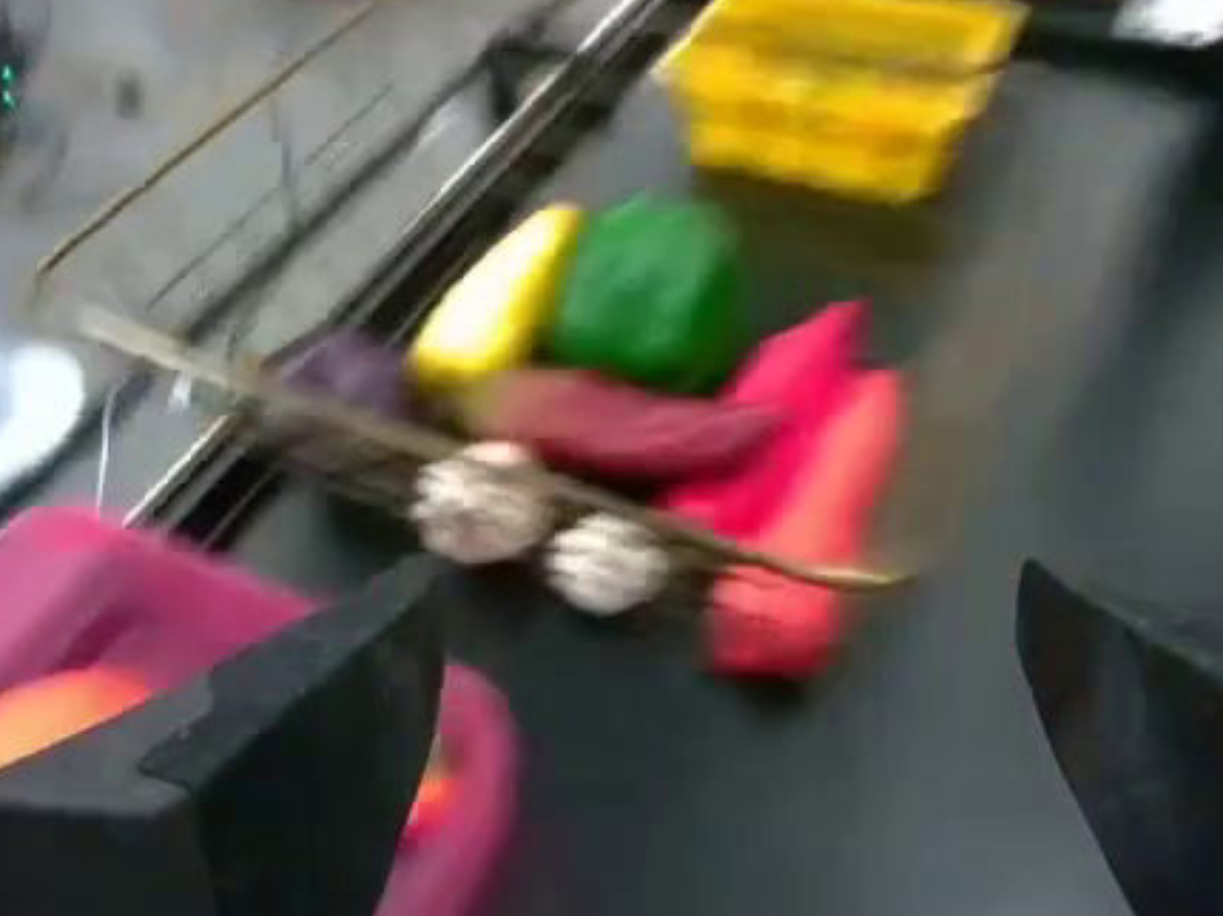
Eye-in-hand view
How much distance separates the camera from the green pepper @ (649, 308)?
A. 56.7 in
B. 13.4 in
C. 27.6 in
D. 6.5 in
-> B. 13.4 in
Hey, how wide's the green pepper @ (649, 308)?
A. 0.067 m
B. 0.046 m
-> A. 0.067 m
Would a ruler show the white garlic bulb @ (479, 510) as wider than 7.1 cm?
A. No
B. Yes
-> A. No
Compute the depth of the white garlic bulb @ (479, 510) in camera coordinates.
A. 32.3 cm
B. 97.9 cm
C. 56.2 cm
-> A. 32.3 cm
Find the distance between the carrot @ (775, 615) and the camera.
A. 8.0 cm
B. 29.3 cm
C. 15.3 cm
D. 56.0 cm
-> B. 29.3 cm
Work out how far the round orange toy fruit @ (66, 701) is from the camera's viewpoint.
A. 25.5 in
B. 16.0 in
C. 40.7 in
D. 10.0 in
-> D. 10.0 in
